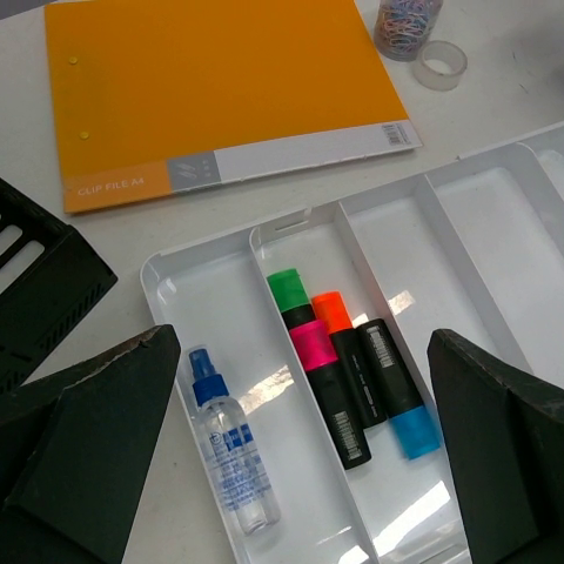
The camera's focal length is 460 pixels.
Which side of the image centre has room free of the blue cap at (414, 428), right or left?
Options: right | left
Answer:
left
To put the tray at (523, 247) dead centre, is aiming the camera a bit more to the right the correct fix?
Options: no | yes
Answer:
yes
